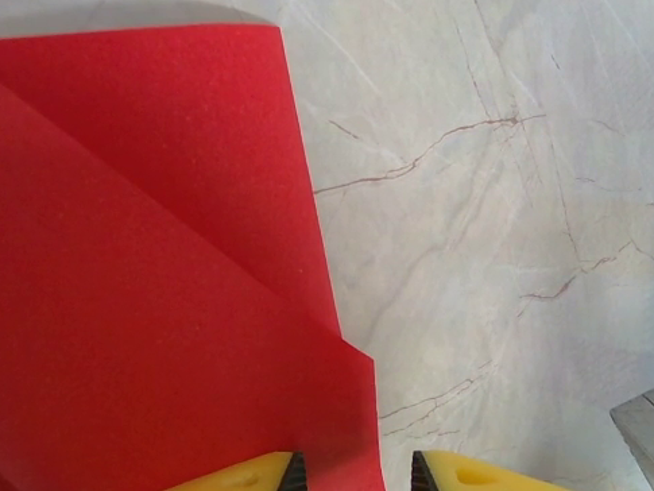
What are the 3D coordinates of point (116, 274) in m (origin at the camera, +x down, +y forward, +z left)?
(0.004, 0.069, 0.027)

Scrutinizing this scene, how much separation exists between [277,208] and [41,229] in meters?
0.033

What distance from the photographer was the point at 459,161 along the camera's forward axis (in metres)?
0.114

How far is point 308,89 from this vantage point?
0.088m

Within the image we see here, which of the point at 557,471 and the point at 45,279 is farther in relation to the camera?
the point at 557,471

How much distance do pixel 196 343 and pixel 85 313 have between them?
0.016m

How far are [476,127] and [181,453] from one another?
88 millimetres

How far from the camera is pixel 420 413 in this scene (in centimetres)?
11.4

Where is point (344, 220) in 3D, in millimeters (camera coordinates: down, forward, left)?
(-4, 96, -3)

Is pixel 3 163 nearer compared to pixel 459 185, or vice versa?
pixel 3 163

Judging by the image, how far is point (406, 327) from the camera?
109 mm

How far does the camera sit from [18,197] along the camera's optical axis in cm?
6.2

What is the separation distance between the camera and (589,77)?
14.6 cm

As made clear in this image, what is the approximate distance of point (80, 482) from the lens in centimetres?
6.9

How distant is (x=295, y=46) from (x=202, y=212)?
0.102ft

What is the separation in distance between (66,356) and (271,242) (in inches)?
1.29

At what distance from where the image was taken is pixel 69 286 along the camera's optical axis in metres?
0.066

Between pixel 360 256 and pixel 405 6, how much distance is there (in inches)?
1.86

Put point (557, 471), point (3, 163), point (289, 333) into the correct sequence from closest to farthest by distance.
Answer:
point (3, 163) → point (289, 333) → point (557, 471)

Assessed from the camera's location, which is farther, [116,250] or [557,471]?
[557,471]

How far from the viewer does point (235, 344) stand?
0.265 ft

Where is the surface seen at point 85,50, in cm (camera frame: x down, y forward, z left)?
(-2.3, 6.6, 2.9)

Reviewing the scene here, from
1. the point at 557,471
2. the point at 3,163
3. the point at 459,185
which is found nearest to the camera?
the point at 3,163
